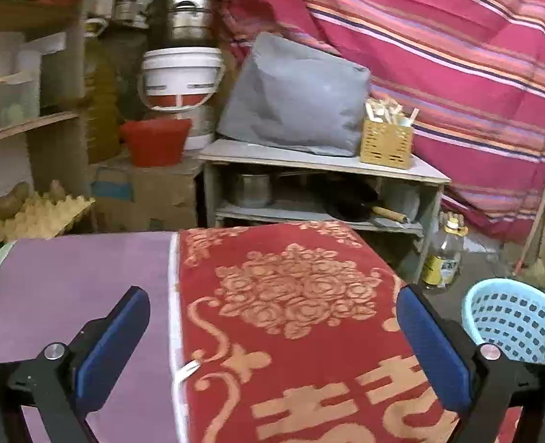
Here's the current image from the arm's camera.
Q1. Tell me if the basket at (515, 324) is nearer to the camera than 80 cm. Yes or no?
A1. Yes

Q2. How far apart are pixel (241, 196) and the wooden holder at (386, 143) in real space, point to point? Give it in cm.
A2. ~49.6 cm

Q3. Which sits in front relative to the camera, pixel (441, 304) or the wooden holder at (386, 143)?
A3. The wooden holder at (386, 143)

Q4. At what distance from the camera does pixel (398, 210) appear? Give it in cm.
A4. ~96.8 cm

